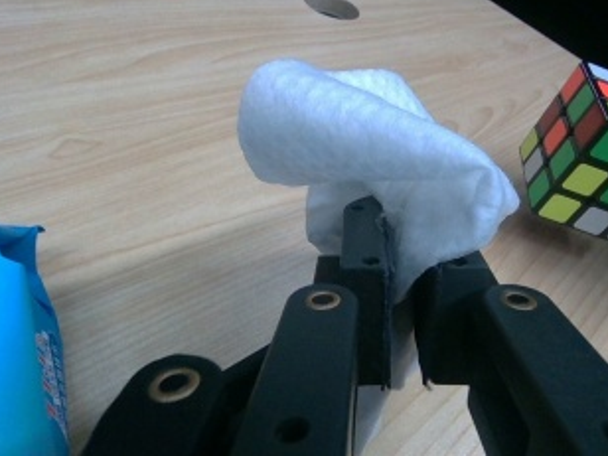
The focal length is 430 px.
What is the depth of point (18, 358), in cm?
8.4
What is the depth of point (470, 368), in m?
0.079
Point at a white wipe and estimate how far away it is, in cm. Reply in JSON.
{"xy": [372, 151], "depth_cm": 9.3}
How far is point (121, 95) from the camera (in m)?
0.222
